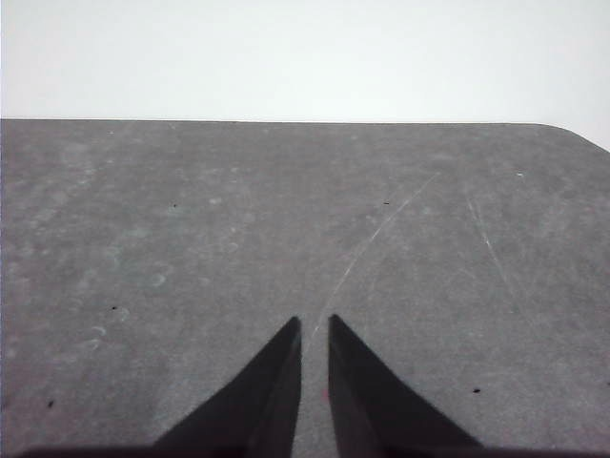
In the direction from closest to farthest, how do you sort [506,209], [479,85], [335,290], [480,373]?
1. [480,373]
2. [335,290]
3. [506,209]
4. [479,85]

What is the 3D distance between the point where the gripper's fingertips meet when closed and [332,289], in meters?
0.218

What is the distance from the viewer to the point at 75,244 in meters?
0.381

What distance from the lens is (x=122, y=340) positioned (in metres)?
0.288

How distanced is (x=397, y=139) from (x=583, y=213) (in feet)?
0.890

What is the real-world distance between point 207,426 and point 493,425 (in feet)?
0.730

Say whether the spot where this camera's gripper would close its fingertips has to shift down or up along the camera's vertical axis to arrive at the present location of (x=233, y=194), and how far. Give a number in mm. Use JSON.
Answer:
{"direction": "up", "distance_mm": 67}

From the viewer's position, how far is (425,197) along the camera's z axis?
483mm

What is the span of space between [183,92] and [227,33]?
0.364 feet

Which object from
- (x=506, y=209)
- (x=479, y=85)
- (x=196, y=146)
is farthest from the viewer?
(x=479, y=85)

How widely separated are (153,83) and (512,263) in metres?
0.556

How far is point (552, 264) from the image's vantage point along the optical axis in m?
0.378

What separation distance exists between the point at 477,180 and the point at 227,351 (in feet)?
1.248

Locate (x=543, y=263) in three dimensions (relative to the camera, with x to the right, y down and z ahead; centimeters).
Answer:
(20.3, 3.2, 37.9)

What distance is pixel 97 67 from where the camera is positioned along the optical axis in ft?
2.094

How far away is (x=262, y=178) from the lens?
511 millimetres

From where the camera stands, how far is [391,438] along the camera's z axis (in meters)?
0.067

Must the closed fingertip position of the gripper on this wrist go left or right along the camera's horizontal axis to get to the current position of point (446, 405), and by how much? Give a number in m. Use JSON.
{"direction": "right", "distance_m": 0.077}

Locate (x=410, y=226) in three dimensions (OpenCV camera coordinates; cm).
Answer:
(9.7, -0.1, 42.5)

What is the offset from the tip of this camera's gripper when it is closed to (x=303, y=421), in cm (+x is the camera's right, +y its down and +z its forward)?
(-0.6, 7.8, 11.6)

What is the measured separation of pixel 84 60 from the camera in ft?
2.076

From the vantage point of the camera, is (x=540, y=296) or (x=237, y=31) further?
(x=237, y=31)

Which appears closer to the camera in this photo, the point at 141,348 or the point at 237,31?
the point at 141,348

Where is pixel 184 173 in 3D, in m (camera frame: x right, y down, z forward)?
(-0.154, -0.066, 0.518)

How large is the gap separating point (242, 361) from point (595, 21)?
2.244 ft

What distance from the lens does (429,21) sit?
61.5cm
